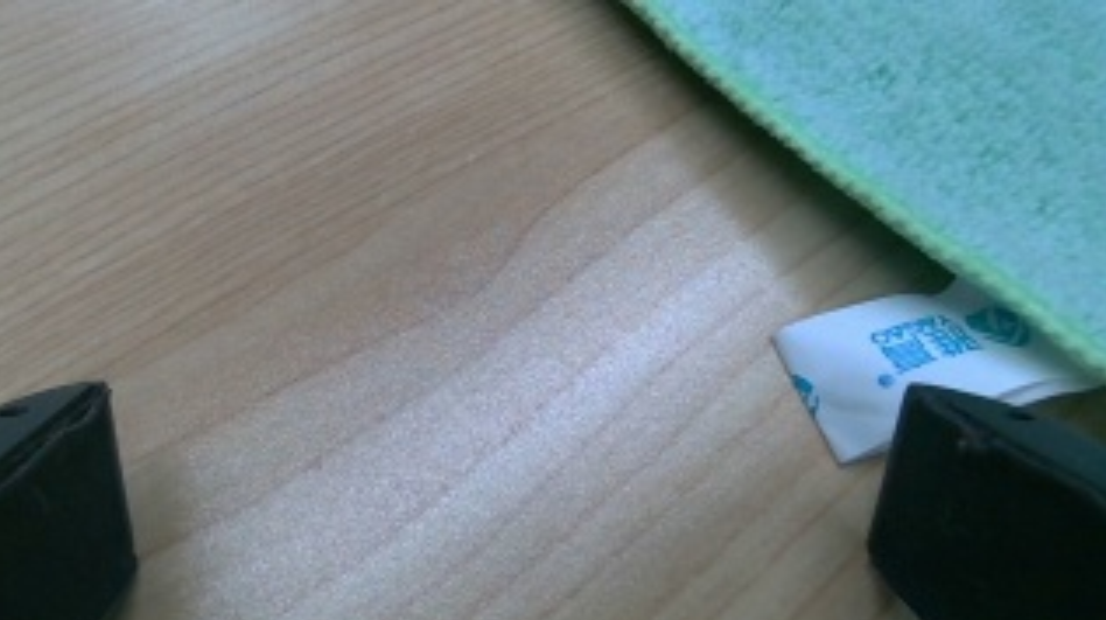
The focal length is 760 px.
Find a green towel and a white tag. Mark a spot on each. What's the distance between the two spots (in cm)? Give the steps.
Green towel: pixel (988, 113), depth ≈ 11.8 cm
White tag: pixel (943, 341), depth ≈ 10.3 cm
Gap across the image ≈ 4.1 cm
Depth gap = 11.8 - 10.3 = 1.5 cm
Straight-line distance = sqrt(gap across the image^2 + depth gap^2) = sqrt(4.1^2 + 1.5^2) = 4.4 cm
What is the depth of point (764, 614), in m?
0.094
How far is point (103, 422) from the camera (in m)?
0.078
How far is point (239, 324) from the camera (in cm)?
10.8
